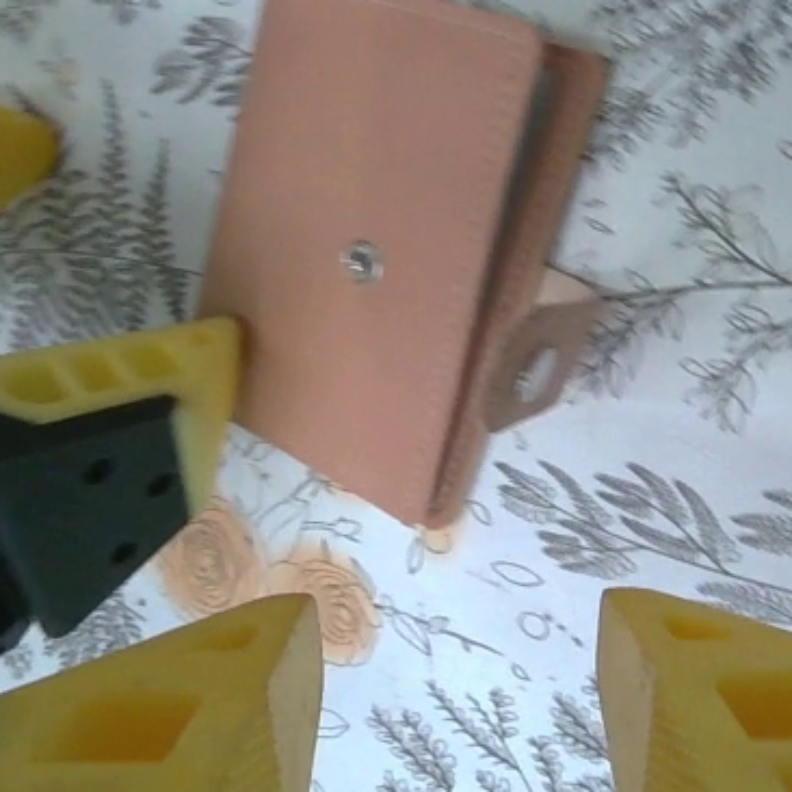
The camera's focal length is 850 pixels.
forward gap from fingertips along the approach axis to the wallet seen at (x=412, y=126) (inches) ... 3.6
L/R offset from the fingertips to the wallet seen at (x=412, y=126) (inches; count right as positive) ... -0.3
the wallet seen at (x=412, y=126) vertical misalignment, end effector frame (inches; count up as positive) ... +1.4
